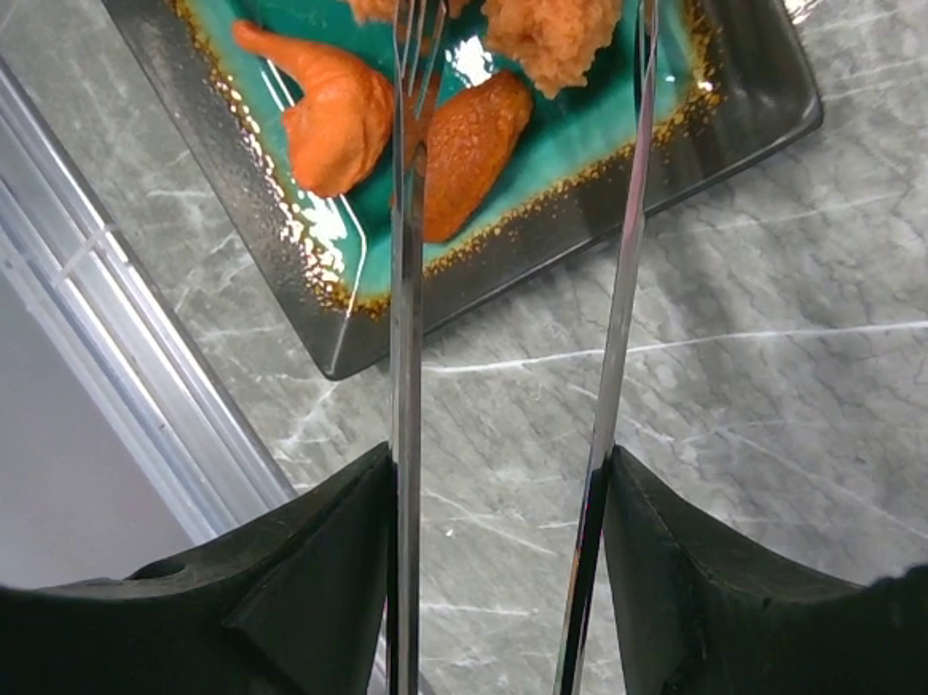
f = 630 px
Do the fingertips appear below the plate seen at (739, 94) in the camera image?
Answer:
yes
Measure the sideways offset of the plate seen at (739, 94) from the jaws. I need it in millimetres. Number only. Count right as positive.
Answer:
68
